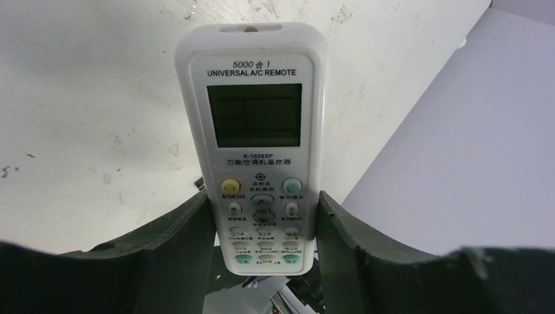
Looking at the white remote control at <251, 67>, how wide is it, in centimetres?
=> About 4.6cm
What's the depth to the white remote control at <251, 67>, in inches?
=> About 3.4in
